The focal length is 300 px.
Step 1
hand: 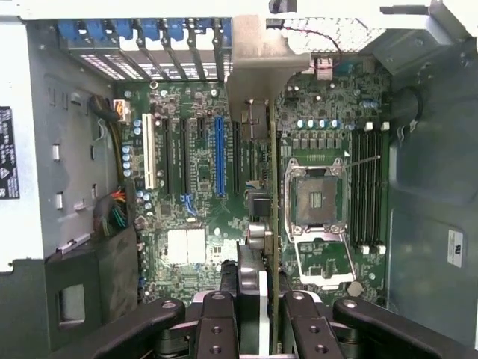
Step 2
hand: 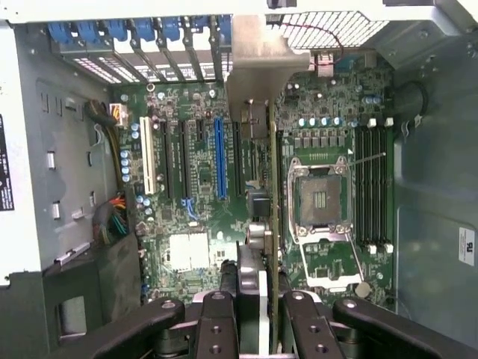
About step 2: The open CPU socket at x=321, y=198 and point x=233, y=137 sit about 12.7 cm from each other.
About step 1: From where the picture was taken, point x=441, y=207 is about 26.9 cm away.
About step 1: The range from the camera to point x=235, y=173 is 35.1 cm.
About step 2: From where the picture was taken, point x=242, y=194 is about 34.6 cm away.
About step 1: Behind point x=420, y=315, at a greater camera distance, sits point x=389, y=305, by 6.4 cm.
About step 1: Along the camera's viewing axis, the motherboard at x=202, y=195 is 35.4 cm out.
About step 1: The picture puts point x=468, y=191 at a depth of 23.2 cm.
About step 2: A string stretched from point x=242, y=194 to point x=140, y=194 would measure 11.8 cm.
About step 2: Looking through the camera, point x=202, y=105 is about 33.8 cm away.
